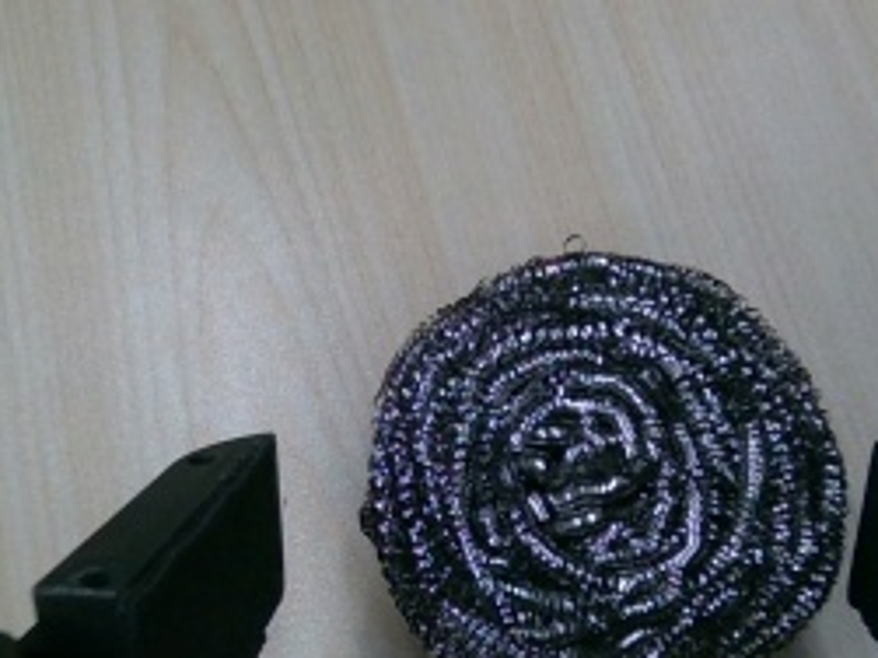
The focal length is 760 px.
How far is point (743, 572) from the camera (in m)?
0.087
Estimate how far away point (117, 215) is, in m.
0.138
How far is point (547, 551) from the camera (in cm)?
8.7
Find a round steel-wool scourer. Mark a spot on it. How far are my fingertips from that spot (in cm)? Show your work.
Where the fingertips would meet: pixel (551, 478), depth: about 11.2 cm
Round steel-wool scourer: pixel (603, 512), depth: about 8.8 cm
Ahead = object depth - fingertip depth = 8.8 - 11.2 = -2.4 cm
Right of the fingertips: about 0.4 cm
Down from the fingertips: about 0.2 cm
Distance = sqrt(ahead^2 + right^2 + down^2) = sqrt((-2.4)^2 + 0.4^2 + 0.2^2) = 2.4 cm
